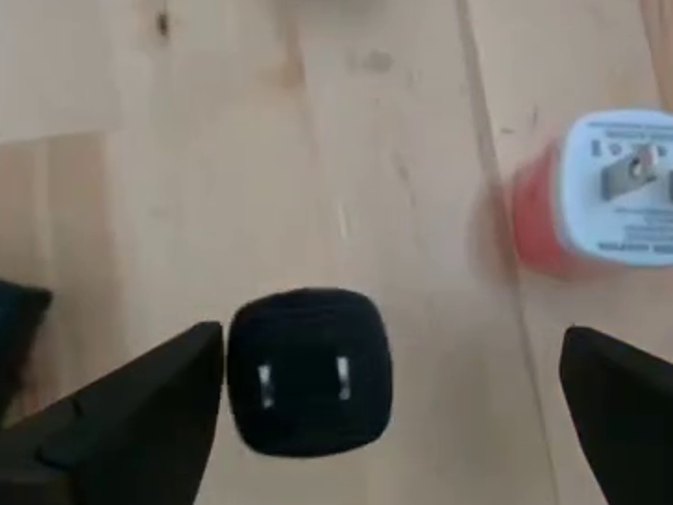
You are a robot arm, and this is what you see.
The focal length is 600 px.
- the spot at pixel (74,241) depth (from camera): 14.5cm
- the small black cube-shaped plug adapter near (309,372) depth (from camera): 10.4cm
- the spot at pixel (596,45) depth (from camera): 15.0cm
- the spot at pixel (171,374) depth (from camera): 8.3cm
